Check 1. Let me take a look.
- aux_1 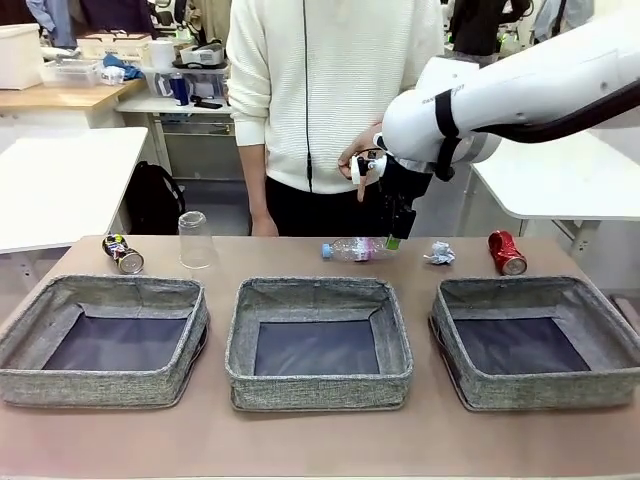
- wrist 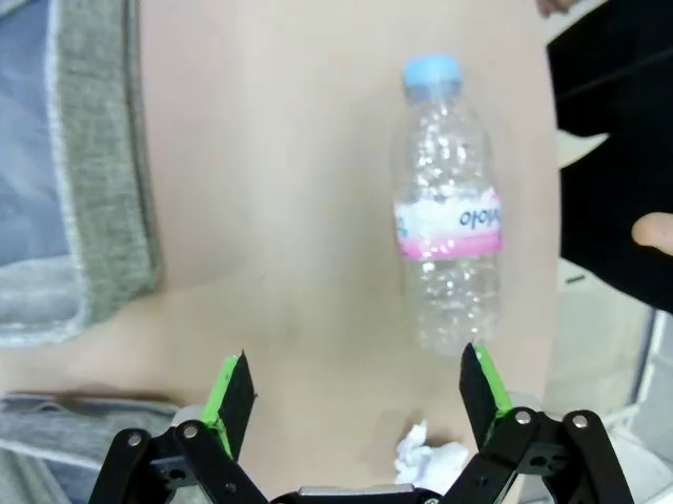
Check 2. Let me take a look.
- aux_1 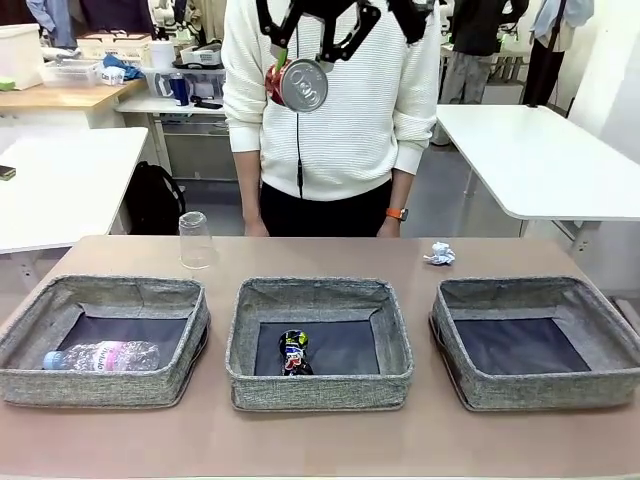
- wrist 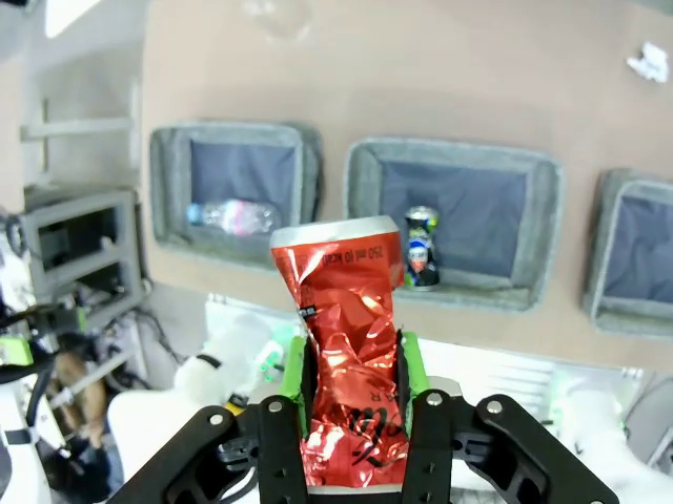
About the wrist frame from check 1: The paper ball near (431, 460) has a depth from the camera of 247 mm.
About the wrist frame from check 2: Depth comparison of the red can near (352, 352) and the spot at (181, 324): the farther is the spot at (181, 324).
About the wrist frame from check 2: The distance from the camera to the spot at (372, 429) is 134 mm.
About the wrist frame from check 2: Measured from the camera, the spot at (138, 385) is 2354 mm away.
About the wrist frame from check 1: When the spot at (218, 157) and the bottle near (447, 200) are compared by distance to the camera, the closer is the bottle near (447, 200).
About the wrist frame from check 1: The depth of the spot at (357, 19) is 206 mm.
